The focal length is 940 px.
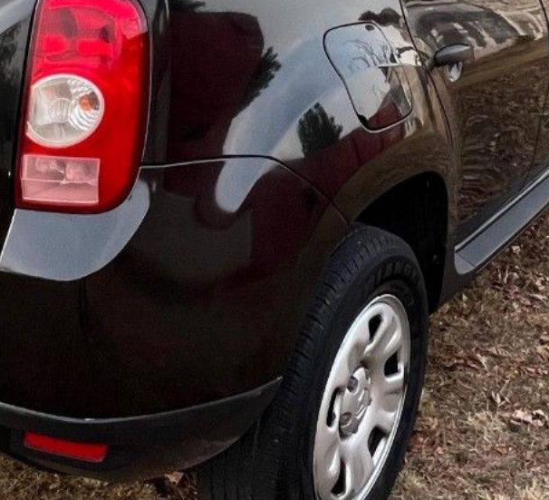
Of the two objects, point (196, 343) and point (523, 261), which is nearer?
point (196, 343)

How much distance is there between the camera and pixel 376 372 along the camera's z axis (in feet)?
7.67

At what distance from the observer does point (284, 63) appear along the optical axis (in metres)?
1.80

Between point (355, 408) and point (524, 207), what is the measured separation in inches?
54.7

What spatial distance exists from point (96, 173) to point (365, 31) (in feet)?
2.57

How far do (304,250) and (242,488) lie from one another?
55 cm

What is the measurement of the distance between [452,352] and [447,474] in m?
0.72

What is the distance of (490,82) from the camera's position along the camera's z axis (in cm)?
275

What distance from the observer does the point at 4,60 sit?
158 centimetres

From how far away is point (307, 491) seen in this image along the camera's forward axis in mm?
2117

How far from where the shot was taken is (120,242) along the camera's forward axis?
160 cm

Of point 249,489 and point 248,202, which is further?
point 249,489

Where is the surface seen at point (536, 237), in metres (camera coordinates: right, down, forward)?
(1.20, -0.07, 4.51)

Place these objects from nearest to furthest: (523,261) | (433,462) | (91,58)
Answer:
1. (91,58)
2. (433,462)
3. (523,261)

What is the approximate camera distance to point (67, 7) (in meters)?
1.56

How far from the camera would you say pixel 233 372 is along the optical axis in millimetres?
1806

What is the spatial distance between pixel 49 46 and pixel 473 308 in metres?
2.54

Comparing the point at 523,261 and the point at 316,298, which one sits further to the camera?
the point at 523,261

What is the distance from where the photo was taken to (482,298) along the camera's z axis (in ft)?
12.7

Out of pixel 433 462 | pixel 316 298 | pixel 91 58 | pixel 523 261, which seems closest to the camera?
pixel 91 58

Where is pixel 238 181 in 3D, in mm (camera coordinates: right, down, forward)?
(-65, -123, 1699)

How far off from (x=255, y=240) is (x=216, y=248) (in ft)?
0.29

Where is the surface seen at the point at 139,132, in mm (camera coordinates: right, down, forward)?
(-233, -200, 1594)
